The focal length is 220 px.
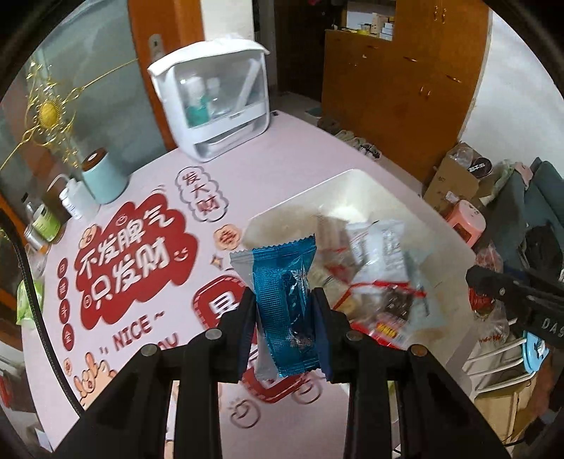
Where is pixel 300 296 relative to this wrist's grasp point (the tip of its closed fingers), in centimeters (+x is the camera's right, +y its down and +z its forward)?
(1.1, -0.6, -2.1)

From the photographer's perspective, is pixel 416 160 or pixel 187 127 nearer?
pixel 187 127

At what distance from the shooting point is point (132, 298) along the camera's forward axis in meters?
0.315

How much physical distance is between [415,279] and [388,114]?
172.8 cm

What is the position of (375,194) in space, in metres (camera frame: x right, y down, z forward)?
(0.163, -0.077, 0.342)

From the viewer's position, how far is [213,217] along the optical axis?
412mm

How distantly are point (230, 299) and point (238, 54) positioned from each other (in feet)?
1.729

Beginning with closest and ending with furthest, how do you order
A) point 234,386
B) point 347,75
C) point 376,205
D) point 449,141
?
point 234,386
point 376,205
point 449,141
point 347,75

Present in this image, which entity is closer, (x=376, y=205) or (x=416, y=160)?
(x=376, y=205)

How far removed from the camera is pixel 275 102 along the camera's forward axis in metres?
2.451

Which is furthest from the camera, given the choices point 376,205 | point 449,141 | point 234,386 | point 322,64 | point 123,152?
point 322,64

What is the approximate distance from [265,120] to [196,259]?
436 millimetres

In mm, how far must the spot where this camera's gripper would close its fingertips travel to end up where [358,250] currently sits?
189

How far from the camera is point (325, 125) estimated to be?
6.158 feet

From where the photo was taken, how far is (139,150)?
537 mm

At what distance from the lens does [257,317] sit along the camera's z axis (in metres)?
0.109

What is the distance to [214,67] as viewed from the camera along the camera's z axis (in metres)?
0.361

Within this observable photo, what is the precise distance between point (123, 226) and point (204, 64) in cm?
41.4

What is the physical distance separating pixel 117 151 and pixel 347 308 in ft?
2.378

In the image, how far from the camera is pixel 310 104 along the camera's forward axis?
2.379 m

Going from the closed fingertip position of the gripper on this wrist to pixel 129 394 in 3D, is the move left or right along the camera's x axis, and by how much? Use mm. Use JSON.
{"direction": "left", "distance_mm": 48}

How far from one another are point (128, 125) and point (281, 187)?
502mm

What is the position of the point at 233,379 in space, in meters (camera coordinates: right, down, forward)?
(-0.016, 0.048, 0.063)

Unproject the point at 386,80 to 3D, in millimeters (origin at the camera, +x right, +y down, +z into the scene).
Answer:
(839, -1248, 1213)

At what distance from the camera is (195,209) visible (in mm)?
426

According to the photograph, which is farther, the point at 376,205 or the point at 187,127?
the point at 187,127

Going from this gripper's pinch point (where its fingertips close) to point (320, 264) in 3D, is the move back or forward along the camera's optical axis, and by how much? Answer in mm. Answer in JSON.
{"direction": "forward", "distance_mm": 143}
